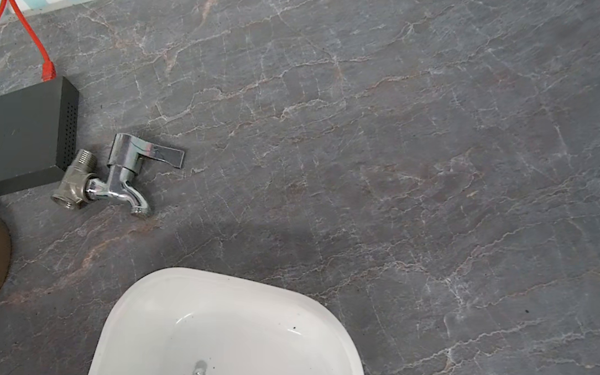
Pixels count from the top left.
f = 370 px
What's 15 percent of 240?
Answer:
15 percent of 240 is 36.
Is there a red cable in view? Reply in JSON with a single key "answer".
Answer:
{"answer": "yes"}
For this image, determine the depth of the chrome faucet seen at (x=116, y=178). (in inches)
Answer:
12.3 inches
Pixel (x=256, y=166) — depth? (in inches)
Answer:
12.8 inches
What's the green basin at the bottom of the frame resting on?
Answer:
Grey veined surface; the basin is white.
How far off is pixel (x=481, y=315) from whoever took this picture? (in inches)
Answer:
10.3 inches
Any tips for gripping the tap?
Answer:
Grip the body firmly; chrome may slip.
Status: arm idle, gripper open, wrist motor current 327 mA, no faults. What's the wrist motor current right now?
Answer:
The wrist motor current is 327 mA.
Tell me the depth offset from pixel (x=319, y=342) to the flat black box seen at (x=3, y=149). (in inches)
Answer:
3.3 inches
